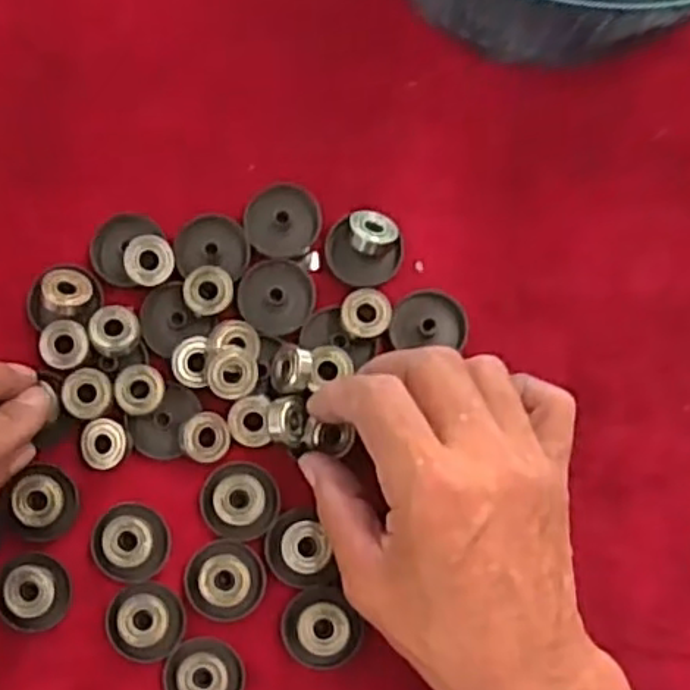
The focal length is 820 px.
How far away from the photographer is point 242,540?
332mm

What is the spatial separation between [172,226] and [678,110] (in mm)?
228

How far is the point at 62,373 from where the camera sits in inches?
13.42

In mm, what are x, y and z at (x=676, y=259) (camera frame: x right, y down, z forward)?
(139, -32, 391)

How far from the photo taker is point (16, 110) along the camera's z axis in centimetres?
39.1

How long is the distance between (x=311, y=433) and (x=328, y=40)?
0.185m

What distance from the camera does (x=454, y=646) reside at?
0.273m

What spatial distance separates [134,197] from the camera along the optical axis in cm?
38.3

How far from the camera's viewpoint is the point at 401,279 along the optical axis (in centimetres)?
37.7

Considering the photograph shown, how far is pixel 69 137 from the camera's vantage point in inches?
15.38

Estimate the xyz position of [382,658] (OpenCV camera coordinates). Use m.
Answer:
(0.015, 0.130, 0.325)

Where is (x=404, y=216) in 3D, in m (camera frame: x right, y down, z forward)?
(0.023, -0.052, 0.386)

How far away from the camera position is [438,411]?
0.982 ft

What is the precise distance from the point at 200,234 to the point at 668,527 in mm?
235

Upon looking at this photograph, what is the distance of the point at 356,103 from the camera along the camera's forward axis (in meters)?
0.401

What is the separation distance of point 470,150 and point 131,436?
197 mm
